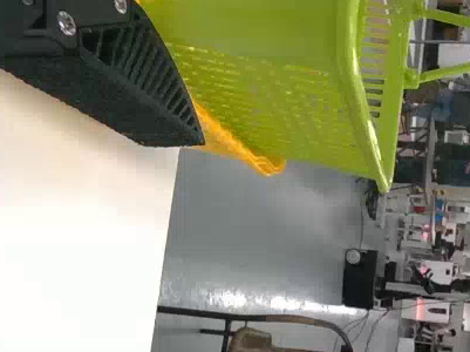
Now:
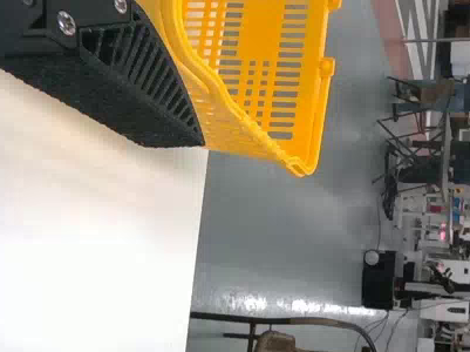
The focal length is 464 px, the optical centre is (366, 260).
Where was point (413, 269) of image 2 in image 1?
[394, 269]
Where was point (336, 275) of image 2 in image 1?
[318, 273]
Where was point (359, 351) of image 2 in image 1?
[338, 349]
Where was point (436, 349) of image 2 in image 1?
[416, 349]
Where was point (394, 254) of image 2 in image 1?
[376, 253]
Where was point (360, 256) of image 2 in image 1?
[341, 255]
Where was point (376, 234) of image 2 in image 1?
[359, 233]
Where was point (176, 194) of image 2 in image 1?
[146, 190]
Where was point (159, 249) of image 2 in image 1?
[127, 244]
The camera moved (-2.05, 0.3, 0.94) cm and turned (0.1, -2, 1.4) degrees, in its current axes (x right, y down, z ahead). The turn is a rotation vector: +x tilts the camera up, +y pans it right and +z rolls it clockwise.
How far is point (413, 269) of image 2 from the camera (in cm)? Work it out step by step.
Same point in image 1: (394, 269)
Lens distortion: small
Corrected for the turn = (394, 269) rotated by (-0.1, 2, -1.4) degrees = (411, 269)
Shift in x = 411 - 413 = -2 px, too small to triangulate
Depth ≈ 589.8 cm
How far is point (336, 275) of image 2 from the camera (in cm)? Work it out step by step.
Same point in image 1: (318, 273)
Lens distortion: small
Corrected for the turn = (318, 273) rotated by (-0.1, 2, -1.4) degrees = (335, 275)
Shift in x = 335 - 336 = -1 px, too small to triangulate
Depth ≈ 372.4 cm
